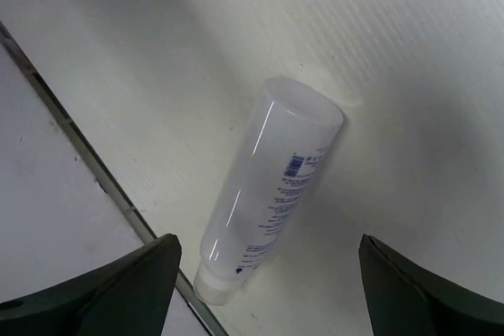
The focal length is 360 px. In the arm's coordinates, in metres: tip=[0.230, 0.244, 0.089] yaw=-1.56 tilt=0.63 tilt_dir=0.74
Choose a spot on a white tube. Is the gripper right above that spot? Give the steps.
White tube: pixel (271, 184)
Spot straight below the gripper: (331, 182)
Offset right in the picture: about -0.022 m
Offset up in the picture: about 0.007 m
Picture right, in the arm's axes = (cos(yaw), sin(yaw)) = (cos(-1.56), sin(-1.56)) = (0.011, -1.000)
Picture up, in the arm's axes = (-sin(yaw), cos(yaw)) = (1.000, 0.011)
Move = offset right * picture right + offset up * picture up = -0.022 * (0.011, -1.000) + 0.007 * (1.000, 0.011) = (0.007, 0.022) m
Target = tip + move = (0.230, 0.244) + (0.007, 0.022) = (0.237, 0.266) m
Distance to move = sqrt(0.007^2 + 0.022^2) = 0.023 m
Lined up (within 0.02 m)? 0.023 >= 0.02, so no
